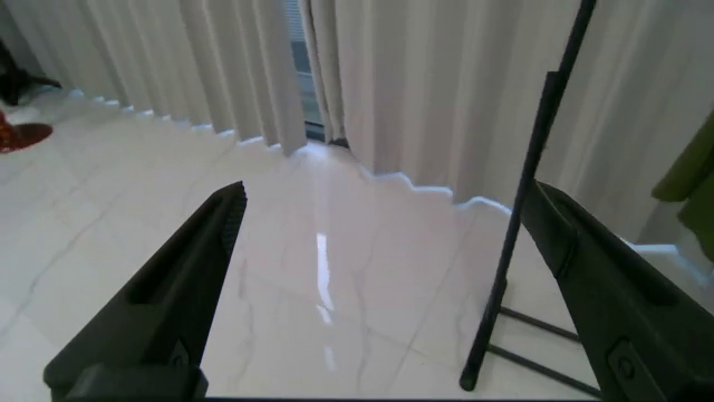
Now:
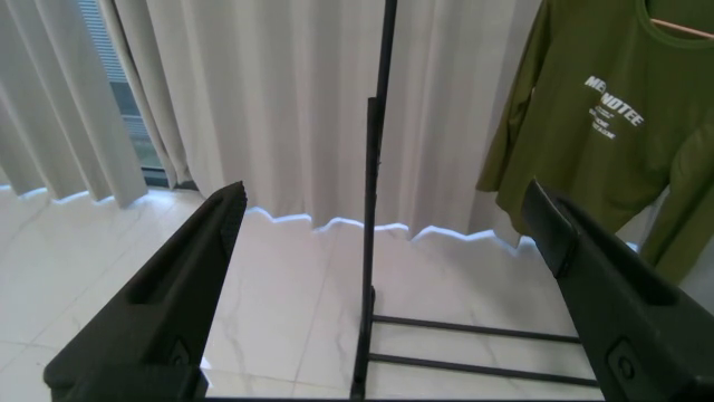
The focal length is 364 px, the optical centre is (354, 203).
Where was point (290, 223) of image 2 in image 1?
[430, 194]
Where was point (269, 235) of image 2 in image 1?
[407, 202]
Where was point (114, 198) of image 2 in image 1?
[280, 145]
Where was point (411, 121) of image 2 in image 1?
[591, 102]
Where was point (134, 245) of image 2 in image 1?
[290, 189]
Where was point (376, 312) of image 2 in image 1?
[504, 304]
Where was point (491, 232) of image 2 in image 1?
[672, 248]
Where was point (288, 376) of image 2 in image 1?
[403, 340]
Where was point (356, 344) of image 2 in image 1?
[476, 330]
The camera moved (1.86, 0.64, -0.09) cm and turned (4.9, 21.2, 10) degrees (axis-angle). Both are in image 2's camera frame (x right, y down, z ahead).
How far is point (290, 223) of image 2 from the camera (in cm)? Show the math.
Same point in image 1: (430, 194)
Lens distortion: small
With the camera's turn undone = (430, 194) rotated by (-4.9, -21.2, -10) degrees = (294, 224)
Disparity in x = 294 - 290 = 4 px, too small to triangulate
Depth by eye ≈ 158.3 cm
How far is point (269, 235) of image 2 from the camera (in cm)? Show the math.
Same point in image 1: (407, 202)
Lens distortion: small
With the camera's turn undone = (407, 202) rotated by (-4.9, -21.2, -10) degrees = (273, 236)
Disparity in x = 273 - 269 = 4 px, too small to triangulate
Depth by eye ≈ 152.4 cm
